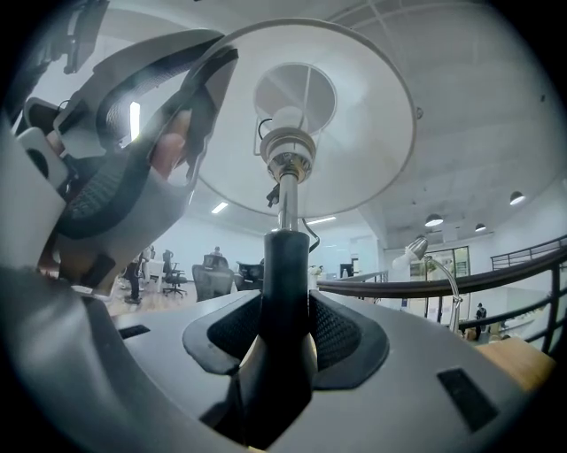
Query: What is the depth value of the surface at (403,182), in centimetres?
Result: 298.8cm
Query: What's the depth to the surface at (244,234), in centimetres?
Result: 608.2cm
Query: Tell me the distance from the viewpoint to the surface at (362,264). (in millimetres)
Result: 4384mm
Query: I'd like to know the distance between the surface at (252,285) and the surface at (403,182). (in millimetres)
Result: 4499mm
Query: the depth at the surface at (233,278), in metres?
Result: 1.328m
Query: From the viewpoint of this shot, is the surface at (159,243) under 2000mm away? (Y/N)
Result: N
